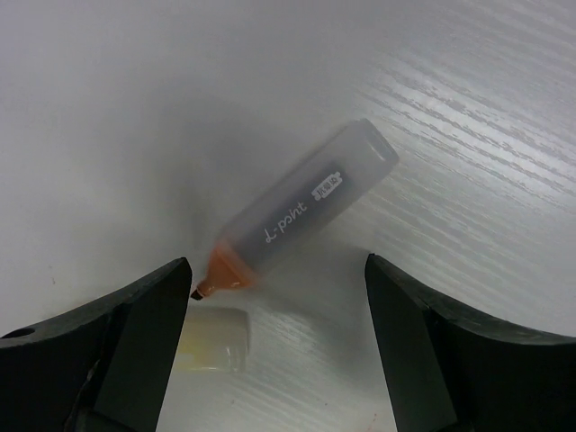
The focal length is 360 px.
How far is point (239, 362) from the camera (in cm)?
16.5
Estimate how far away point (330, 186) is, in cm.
14.5
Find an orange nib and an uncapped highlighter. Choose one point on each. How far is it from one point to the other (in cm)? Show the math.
Orange nib: at (220, 271), depth ≈ 14.8 cm
Uncapped highlighter: at (301, 202), depth ≈ 14.7 cm
Gap in the image plane ≈ 4.4 cm
Depth gap = 14.8 - 14.7 = 0.1 cm
Distance = sqrt(gap in the image plane^2 + depth gap^2) = sqrt(4.4^2 + 0.1^2) = 4.4 cm
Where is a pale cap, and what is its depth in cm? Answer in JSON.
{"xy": [213, 338], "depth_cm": 15.8}
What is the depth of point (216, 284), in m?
0.151
